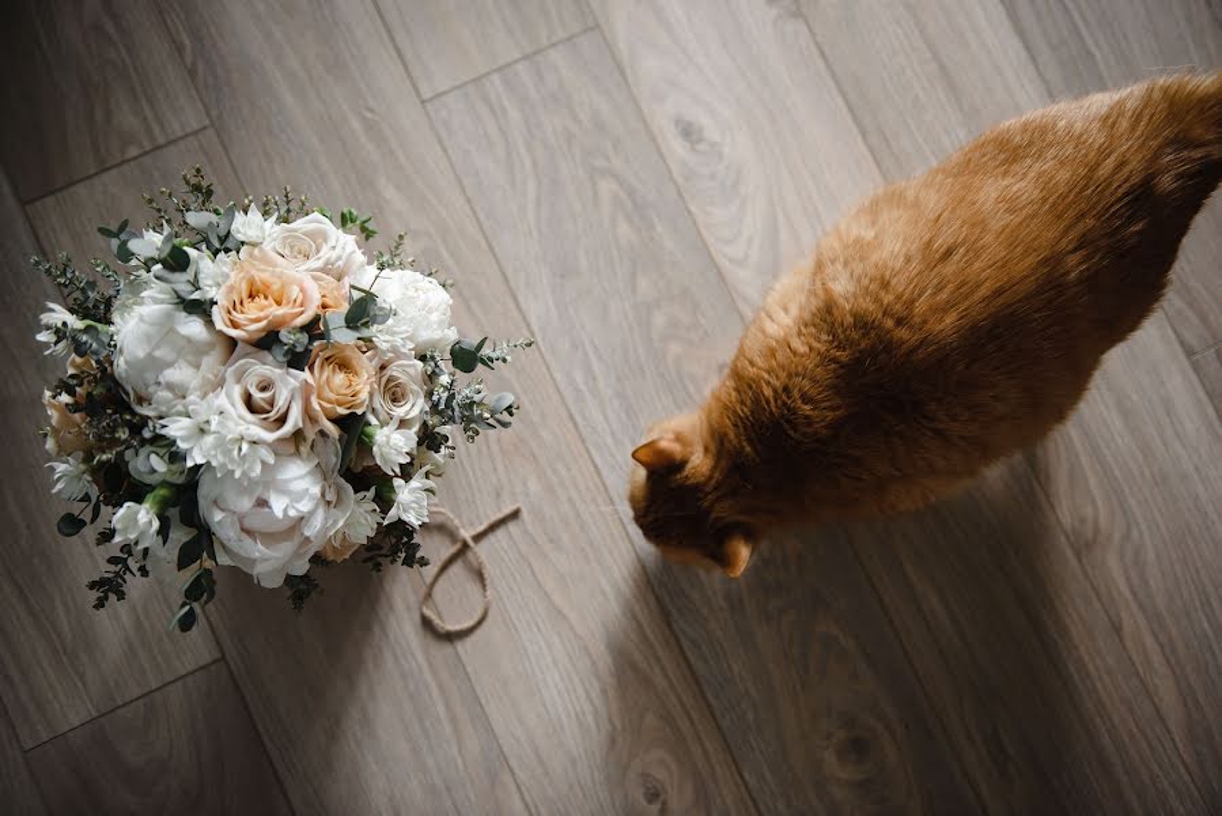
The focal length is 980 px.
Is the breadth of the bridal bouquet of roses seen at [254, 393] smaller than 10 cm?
Nope
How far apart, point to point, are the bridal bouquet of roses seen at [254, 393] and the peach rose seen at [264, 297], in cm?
6.0 cm
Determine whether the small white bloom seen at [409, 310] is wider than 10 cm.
Nope
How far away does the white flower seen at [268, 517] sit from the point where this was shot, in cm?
59.1 cm
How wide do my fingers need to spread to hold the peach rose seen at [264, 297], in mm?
65 mm
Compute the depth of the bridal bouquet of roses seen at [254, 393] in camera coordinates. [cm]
57.7 cm
